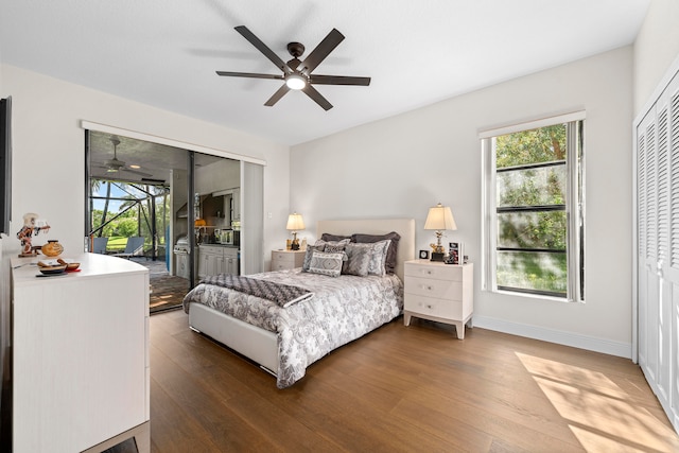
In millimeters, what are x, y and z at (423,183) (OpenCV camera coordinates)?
(1108, -571, 3658)

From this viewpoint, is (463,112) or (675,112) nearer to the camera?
(675,112)

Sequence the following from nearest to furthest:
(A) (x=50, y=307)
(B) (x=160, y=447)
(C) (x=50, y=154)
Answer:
(A) (x=50, y=307)
(B) (x=160, y=447)
(C) (x=50, y=154)

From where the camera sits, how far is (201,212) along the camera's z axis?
4.66m

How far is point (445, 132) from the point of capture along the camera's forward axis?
3.47 m

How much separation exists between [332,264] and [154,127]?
2924 mm

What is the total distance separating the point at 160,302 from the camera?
4.01m

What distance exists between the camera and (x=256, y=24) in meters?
2.19

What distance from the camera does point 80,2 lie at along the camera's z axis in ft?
6.43

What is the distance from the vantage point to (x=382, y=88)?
317cm

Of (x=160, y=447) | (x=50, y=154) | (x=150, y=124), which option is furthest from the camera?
(x=150, y=124)

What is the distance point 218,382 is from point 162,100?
3294mm

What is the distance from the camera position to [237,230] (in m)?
4.83

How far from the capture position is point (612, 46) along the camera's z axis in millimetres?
2463

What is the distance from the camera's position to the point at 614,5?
203cm

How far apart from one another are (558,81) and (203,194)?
16.1 ft

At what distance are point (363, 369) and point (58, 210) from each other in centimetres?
352

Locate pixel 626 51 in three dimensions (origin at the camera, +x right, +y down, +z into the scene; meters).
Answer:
(2.53, -1.54, 2.46)

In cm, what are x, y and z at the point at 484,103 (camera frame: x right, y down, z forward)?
(166, -141, 320)

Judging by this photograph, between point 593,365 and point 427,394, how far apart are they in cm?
155

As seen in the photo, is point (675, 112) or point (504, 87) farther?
point (504, 87)

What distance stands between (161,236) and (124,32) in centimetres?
300

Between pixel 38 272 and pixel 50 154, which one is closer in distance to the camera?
pixel 38 272
